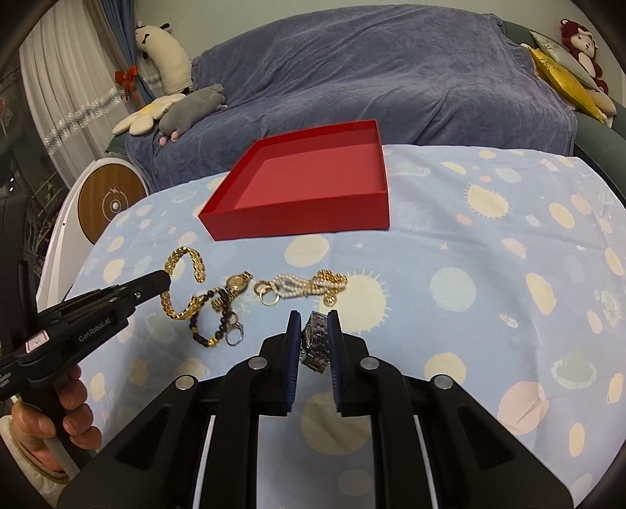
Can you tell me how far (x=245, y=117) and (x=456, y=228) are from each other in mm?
949

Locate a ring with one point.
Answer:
(234, 339)

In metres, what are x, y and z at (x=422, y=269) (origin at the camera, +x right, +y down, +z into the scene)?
(0.105, 0.015, 0.216)

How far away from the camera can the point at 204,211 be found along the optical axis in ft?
0.994

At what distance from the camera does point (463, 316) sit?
173 millimetres

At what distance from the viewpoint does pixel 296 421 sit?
151 mm

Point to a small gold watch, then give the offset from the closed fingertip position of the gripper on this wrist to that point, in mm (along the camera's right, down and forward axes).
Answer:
(236,284), offset (-83, -4, 119)

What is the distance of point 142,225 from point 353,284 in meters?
0.486

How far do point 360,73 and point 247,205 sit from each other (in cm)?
98.1

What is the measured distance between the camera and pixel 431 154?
35.3 centimetres

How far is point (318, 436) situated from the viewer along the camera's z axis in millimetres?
140

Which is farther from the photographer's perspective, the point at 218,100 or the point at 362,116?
the point at 218,100

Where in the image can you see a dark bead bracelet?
(218, 321)

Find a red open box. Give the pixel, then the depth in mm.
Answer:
[313, 188], 352 mm

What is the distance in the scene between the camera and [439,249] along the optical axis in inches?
8.85

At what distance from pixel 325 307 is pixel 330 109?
2.563 ft

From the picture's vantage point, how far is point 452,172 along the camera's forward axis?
0.996 ft

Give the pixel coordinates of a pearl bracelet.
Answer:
(297, 286)

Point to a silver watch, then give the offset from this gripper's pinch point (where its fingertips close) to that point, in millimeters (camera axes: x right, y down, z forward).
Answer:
(315, 345), offset (0, 12, -6)

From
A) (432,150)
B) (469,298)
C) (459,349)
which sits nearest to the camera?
(459,349)

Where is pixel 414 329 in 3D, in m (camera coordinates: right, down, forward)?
(0.083, 0.062, 0.180)

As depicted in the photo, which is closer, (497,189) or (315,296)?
(315,296)

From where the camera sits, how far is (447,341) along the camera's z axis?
0.538 feet
